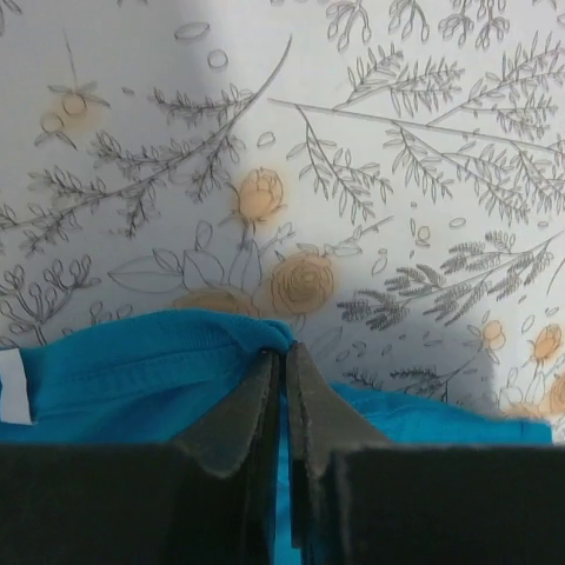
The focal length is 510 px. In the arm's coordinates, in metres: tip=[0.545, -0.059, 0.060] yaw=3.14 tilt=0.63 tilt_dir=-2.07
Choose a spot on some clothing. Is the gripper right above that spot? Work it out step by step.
Clothing: at (126, 379)
Spot straight below the gripper: (240, 293)
Error right in the picture ≈ -0.045 m
Error up in the picture ≈ -0.020 m
Picture right, in the arm's axes = (cos(yaw), sin(yaw)) = (cos(3.14), sin(3.14)) = (-1.000, 0.002)
Picture up, in the arm's axes = (-sin(yaw), cos(yaw)) = (-0.002, -1.000)
Move = error right × picture right + error up × picture up = -0.045 × (-1.000, 0.002) + (-0.020) × (-0.002, -1.000) = (0.045, 0.020) m
Goal = tip + move = (0.545, -0.059) + (0.045, 0.020) = (0.590, -0.039) m
Distance to move = √(0.045² + 0.020²) = 0.049 m
Lined up (within 0.02 m)? 0.049 ≥ 0.02, so no
